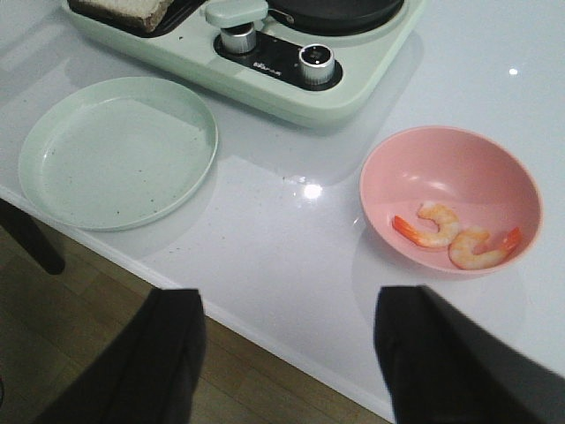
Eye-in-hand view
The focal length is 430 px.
(1) How far away does the spot at pixel [107, 410] sit from the point where this was shot?
Solution: About 2.8 in.
(2) Find the distance between the spot at pixel [187, 109] and the camera.
Solution: Depth: 17.9 in.
(3) How far is the spot at pixel [357, 14] from where the picture was taken?
Solution: Approximately 16.8 in.
(4) Length of the straight line joining the spot at pixel [437, 341] and the spot at pixel [346, 99]?
Solution: ~12.7 in
(5) The spot at pixel [107, 410] to the spot at pixel [357, 14], how far?
Solution: Roughly 16.9 in.
